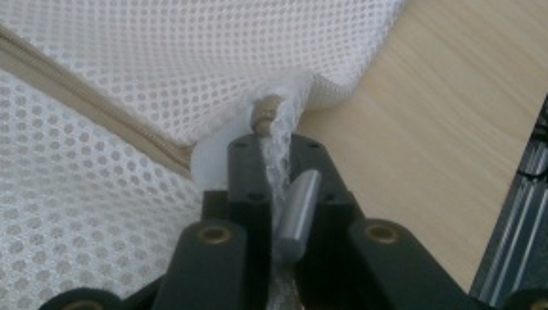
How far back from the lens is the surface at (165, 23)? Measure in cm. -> about 17.5 centimeters
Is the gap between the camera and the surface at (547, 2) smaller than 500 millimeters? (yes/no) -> yes
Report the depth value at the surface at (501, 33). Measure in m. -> about 0.238 meters
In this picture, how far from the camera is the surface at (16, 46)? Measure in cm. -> about 13.6 centimeters
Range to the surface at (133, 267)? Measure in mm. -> about 120 millimeters
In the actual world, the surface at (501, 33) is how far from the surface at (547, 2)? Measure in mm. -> about 47 millimeters
